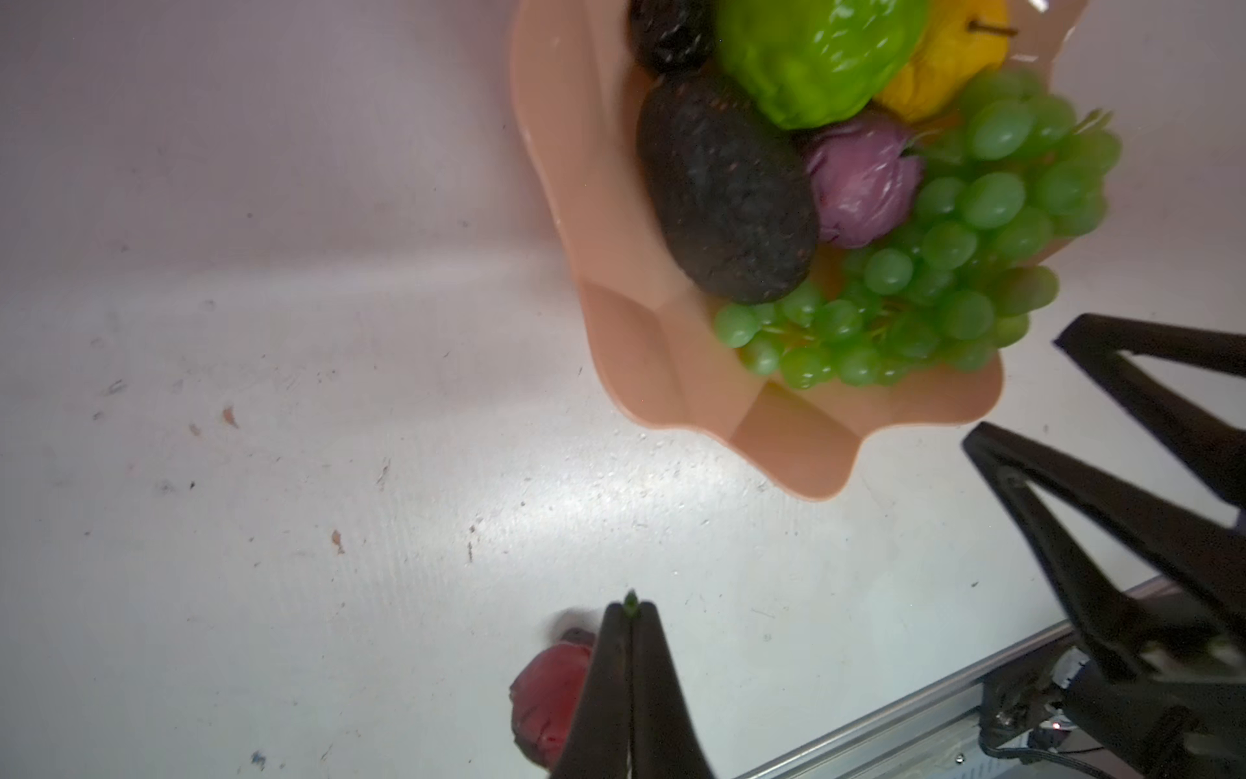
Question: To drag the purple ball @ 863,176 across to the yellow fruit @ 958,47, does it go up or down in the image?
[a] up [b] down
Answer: [a]

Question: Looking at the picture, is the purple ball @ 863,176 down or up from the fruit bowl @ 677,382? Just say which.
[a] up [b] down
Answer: [a]

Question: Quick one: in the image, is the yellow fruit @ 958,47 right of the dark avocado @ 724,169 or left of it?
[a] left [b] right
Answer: [b]

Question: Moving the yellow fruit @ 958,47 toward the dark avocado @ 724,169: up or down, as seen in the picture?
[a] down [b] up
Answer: [a]

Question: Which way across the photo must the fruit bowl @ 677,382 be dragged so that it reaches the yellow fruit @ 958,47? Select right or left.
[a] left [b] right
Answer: [b]

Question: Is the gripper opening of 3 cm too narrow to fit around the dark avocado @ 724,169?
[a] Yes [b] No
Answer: [a]

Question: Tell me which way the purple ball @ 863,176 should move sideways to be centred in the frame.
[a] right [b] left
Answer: [b]

